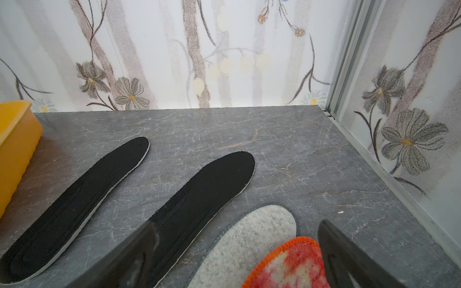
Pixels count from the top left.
(1) Straight-line distance, gripper fingertips to the black insole at pixel (181, 218)?
Solution: ~14.4 centimeters
